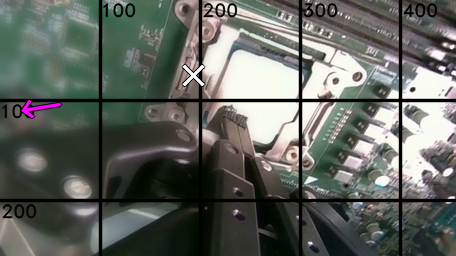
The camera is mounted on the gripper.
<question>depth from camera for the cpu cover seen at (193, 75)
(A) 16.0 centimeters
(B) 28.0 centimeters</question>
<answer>(A) 16.0 centimeters</answer>
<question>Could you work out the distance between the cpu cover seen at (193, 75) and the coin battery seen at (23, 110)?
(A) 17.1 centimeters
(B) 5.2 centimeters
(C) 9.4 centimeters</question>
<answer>(C) 9.4 centimeters</answer>
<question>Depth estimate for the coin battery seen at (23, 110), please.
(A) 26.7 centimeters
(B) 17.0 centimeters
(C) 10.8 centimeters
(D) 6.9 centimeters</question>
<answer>(B) 17.0 centimeters</answer>
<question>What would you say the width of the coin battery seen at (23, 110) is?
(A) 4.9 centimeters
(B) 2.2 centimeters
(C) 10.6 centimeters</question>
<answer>(B) 2.2 centimeters</answer>
